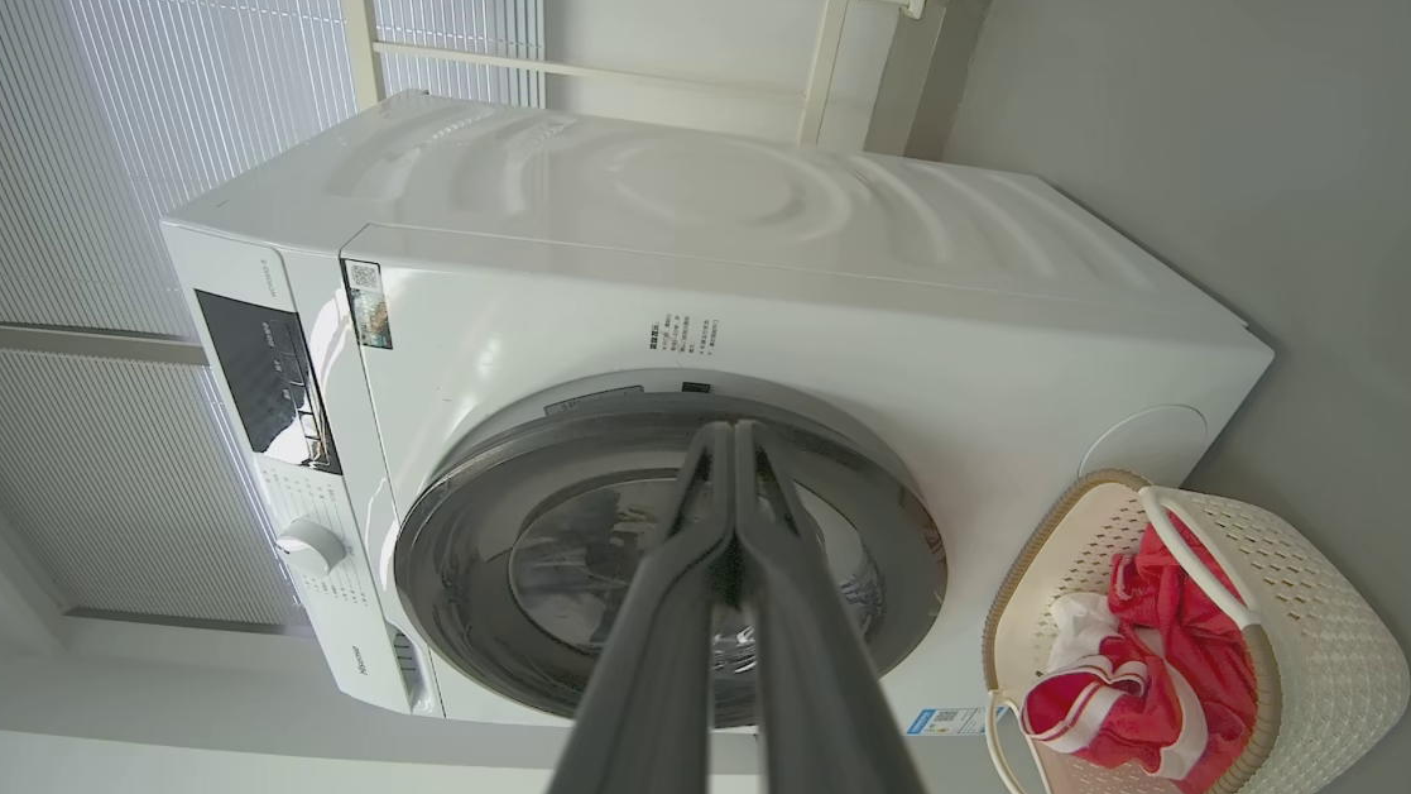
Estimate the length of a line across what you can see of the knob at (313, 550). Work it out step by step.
Actual size: about 5.6 cm
Endpoints: (288, 525), (331, 569)
Size in the image = sqrt((331 - 288)^2 + (569 - 525)^2) = 62 px
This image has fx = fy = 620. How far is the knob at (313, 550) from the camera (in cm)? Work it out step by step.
Distance = focal length * actual size / size in the image = 620 * 5.6 / 62 = 56.0 cm
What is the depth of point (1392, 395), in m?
0.378
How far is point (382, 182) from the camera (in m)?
0.512
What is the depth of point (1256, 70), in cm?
49.9
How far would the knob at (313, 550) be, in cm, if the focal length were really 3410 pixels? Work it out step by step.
Distance = focal length * actual size / size in the image = 3410 * 5.6 / 62 = 308.0 cm
